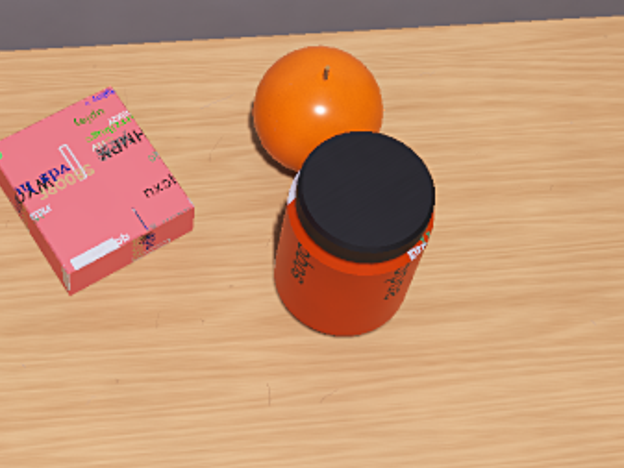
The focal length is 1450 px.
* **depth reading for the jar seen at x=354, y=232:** 65.4 cm.
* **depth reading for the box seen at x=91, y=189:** 72.8 cm.
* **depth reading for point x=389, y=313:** 72.7 cm.
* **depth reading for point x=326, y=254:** 66.6 cm.
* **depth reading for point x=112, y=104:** 75.1 cm.
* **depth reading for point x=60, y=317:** 72.5 cm.
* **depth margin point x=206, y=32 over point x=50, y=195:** 57.3 cm.
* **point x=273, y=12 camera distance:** 128.3 cm.
